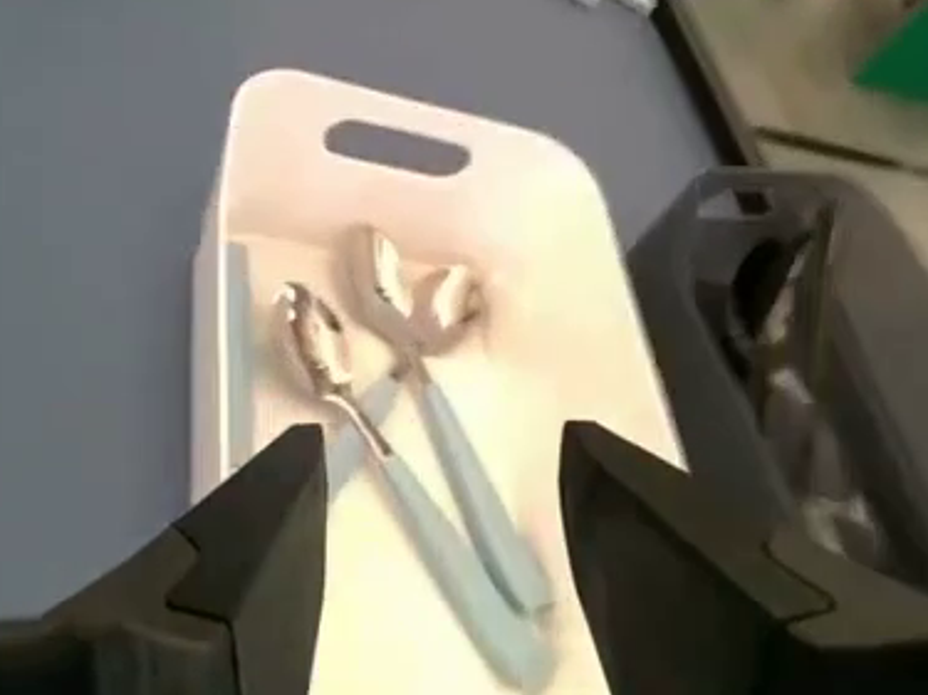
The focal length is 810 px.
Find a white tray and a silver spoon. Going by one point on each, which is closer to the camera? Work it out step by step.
White tray: pixel (553, 367), depth ≈ 30.1 cm
Silver spoon: pixel (511, 641), depth ≈ 27.2 cm
Depths: 27.2 < 30.1
Closer to the camera: silver spoon
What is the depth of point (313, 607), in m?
0.094
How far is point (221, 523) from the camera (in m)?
0.077
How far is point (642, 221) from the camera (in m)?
0.442
